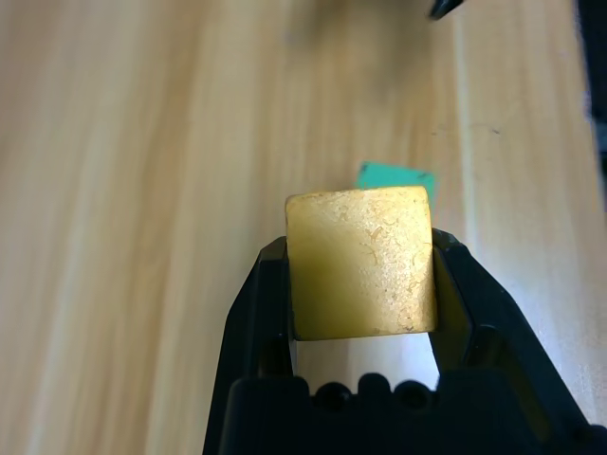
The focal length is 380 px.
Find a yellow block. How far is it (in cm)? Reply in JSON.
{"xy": [358, 244], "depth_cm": 10.8}
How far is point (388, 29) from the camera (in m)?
0.314
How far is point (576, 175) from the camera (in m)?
0.261
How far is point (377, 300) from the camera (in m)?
0.105
